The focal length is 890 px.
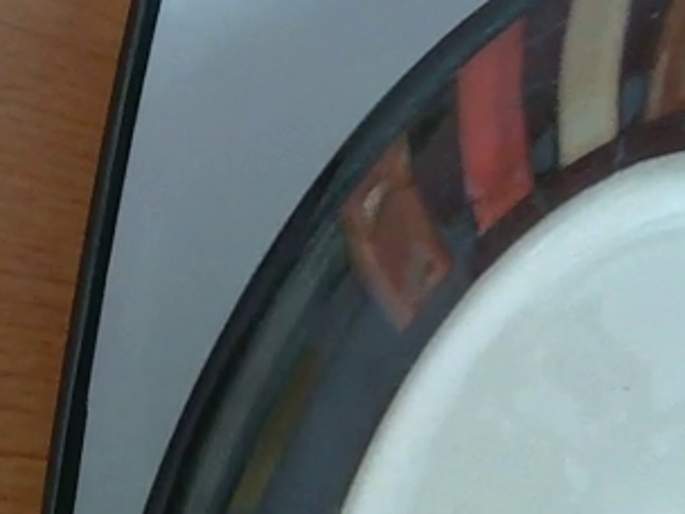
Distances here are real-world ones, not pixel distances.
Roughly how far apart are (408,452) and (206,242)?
0.130 feet

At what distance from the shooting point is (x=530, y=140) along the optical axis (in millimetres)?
120

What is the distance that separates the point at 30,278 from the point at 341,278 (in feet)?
0.173

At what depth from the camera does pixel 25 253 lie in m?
0.126

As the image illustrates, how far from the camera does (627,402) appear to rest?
5.88 inches

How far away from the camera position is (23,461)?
0.415ft

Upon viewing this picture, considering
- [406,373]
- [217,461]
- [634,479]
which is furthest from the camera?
[634,479]

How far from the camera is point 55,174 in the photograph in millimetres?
128

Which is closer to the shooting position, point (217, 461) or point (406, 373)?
point (217, 461)

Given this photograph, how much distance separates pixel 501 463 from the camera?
13.4cm

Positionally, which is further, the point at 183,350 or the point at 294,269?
the point at 183,350

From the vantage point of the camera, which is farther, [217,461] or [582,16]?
[582,16]

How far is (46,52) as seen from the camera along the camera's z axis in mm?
127

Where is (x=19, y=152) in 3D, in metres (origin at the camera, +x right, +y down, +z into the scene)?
(-0.047, -0.016, 0.125)

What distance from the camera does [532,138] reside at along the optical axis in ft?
0.394

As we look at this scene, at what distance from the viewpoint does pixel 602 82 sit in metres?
0.126

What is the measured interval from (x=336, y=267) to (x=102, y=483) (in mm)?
45

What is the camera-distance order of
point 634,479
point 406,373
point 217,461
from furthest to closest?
1. point 634,479
2. point 406,373
3. point 217,461

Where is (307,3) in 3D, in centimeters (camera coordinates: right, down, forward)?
(-0.5, -3.5, 12.5)

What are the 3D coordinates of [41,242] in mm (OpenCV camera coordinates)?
(-45, -2, 127)

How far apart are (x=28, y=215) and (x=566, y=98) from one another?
76mm

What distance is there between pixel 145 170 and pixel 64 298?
1.10 inches
